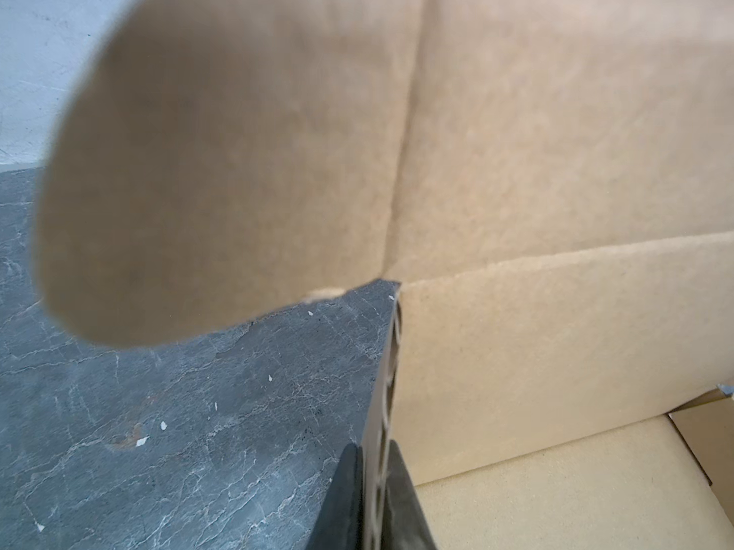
How far is the marble at pixel 84,466 from where the fingertips are in metres? Round it. Tell me briefly.
0.22 metres, roughly.
To point the jaws dead-on at the box at pixel 579,158, how much should they move horizontally and vertically in the gripper's frame in metres? Round it. Tell me briefly.
0.03 metres right and 0.08 metres up, roughly.
If I'm looking through this camera, how far away is the box at pixel 579,158 in metres? Round it. Tell me briefly.
Approximately 0.05 metres.
